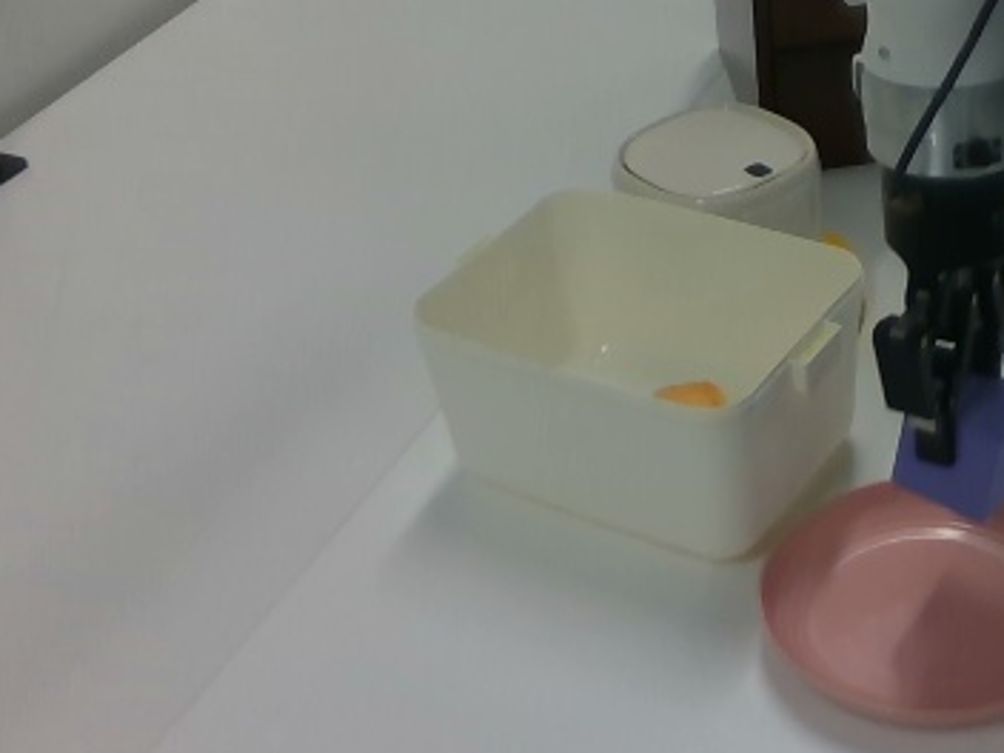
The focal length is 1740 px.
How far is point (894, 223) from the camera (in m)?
0.89
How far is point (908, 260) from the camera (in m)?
0.89
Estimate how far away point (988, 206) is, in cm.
86.9
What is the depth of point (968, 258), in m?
0.88
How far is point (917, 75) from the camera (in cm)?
82.6
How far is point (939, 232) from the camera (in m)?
0.87
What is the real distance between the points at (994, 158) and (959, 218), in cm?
3.7
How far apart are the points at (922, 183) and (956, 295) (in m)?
0.06
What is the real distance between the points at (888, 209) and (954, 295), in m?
0.06
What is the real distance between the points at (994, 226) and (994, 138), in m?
0.05
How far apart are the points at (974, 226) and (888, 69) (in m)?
0.09
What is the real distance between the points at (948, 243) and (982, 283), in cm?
6.2
